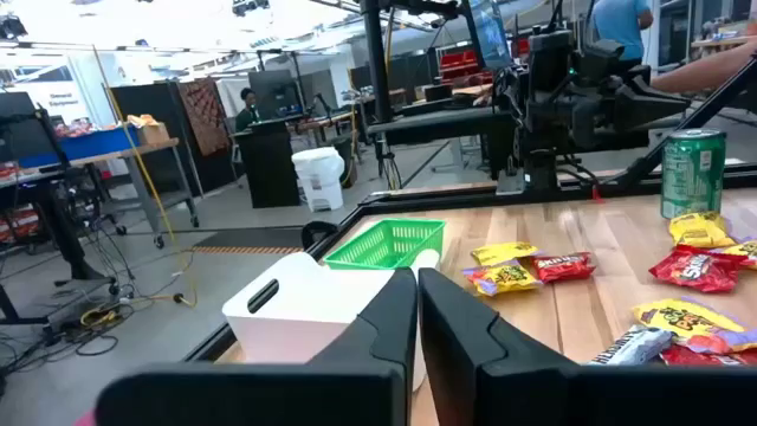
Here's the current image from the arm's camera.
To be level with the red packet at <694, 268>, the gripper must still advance 262 millimeters.
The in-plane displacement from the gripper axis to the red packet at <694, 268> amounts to 319 millimeters right and 132 millimeters down.
